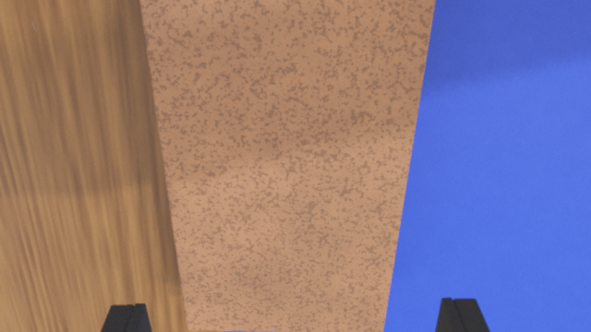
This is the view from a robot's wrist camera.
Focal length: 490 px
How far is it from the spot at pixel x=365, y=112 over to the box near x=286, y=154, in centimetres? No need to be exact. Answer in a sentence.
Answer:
Measured in 3D, the distance from the spot at pixel x=365, y=112 to the box near x=286, y=154 is 4 centimetres.
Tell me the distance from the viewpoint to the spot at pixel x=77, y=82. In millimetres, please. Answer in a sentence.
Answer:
Along the camera's viewing axis, the spot at pixel x=77, y=82 is 227 millimetres out.
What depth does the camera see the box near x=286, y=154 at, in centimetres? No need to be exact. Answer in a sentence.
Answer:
In camera coordinates, the box near x=286, y=154 has a depth of 21 centimetres.
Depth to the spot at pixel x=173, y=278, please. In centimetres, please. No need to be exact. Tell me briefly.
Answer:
The spot at pixel x=173, y=278 sits 29 centimetres from the camera.
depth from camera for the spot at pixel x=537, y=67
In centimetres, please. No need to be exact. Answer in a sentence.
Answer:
From where the picture was taken, the spot at pixel x=537, y=67 is about 22 centimetres away.
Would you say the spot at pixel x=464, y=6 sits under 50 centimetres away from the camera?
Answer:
Yes
